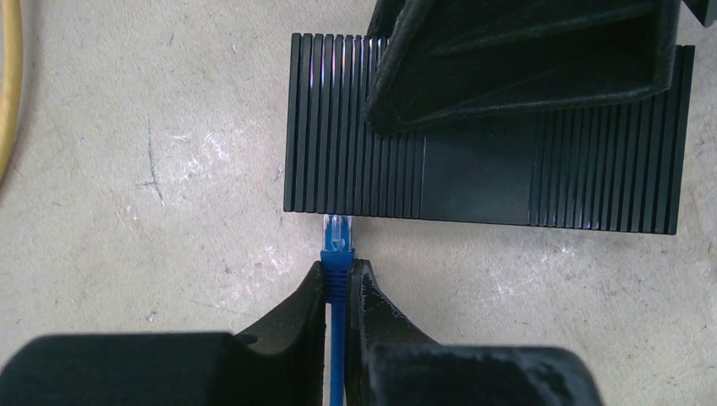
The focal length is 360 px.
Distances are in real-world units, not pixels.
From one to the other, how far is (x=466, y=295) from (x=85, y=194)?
180 mm

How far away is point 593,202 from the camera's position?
125 mm

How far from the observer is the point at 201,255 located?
16.5cm

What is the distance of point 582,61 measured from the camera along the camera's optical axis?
0.096 meters

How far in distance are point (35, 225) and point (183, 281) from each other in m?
0.076

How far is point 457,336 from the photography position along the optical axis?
0.159m

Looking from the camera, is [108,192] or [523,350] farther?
[108,192]

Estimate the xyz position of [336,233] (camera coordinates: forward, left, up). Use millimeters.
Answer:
(139, 11, -11)

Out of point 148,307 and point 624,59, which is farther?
point 148,307

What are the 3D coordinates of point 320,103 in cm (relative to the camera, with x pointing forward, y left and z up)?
(13.2, 1.6, 3.7)

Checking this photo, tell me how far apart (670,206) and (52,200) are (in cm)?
25.6

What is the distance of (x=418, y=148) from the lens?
5.07 inches

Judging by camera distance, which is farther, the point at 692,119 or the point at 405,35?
the point at 692,119

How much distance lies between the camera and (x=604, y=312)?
154mm

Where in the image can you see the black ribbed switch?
(483, 178)

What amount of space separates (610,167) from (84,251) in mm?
224

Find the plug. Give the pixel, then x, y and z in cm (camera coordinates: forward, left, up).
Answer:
(338, 241), at (13.9, 1.0, -1.3)

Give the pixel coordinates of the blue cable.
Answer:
(336, 354)

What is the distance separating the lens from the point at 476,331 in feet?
0.520

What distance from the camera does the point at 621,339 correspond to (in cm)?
15.4
